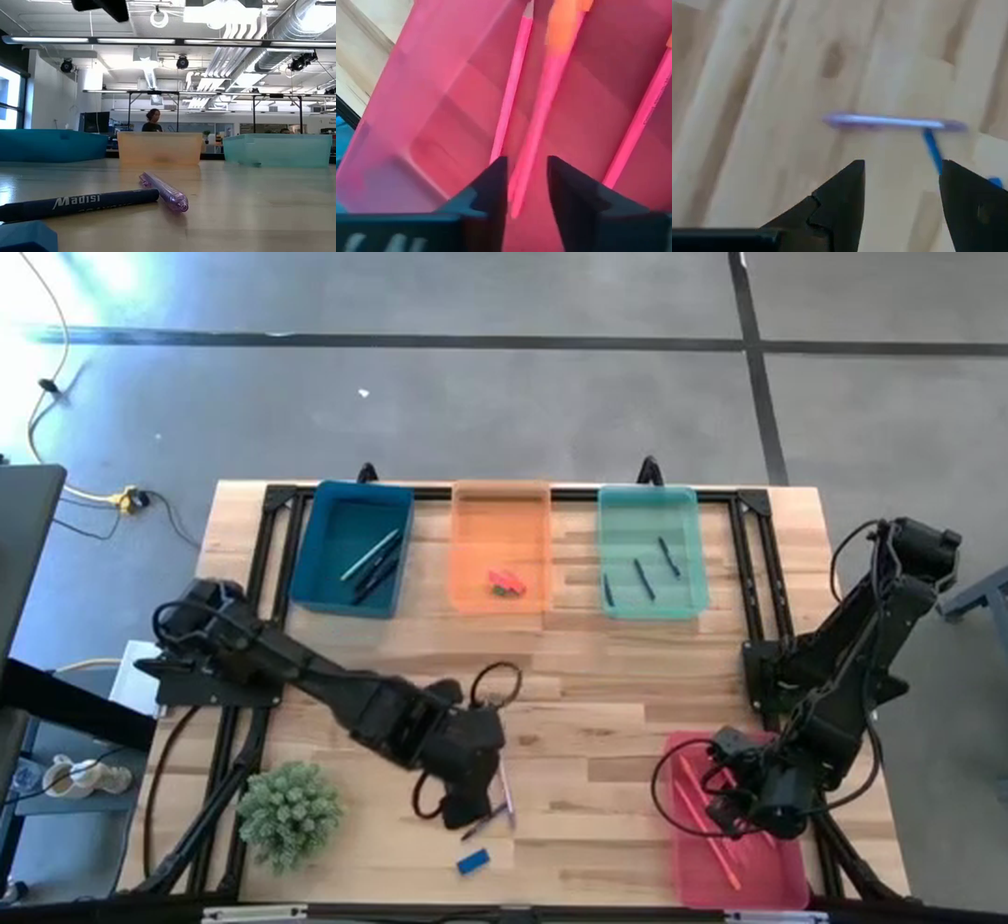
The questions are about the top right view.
### How much lateral travel brings the tool tip in line with the dark blue crayon at pixel [933, 151]? Answer in centimetres. Number only. Count left as positive.
-3.9

### What distance along the pointing axis separates the jaws from the purple pen at pixel [893, 123]? Answer in centimetres. Number only.
15.3

### How much farther forward along the tool axis is the dark blue crayon at pixel [933, 151] than the fingertips? Answer in centimetres. Number only.
15.0

